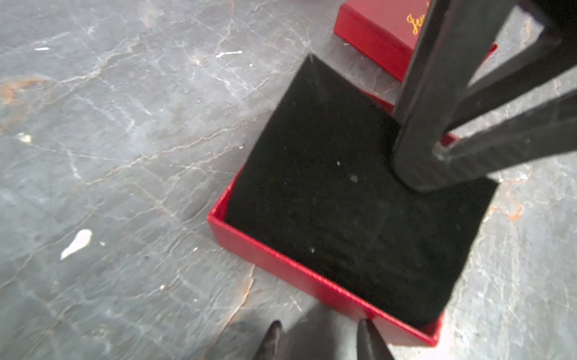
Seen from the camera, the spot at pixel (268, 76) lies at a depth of 0.166 metres.
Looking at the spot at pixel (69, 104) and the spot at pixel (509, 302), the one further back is the spot at pixel (69, 104).
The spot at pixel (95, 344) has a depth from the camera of 0.104 metres.
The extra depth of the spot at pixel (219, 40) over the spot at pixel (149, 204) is 0.048 metres.
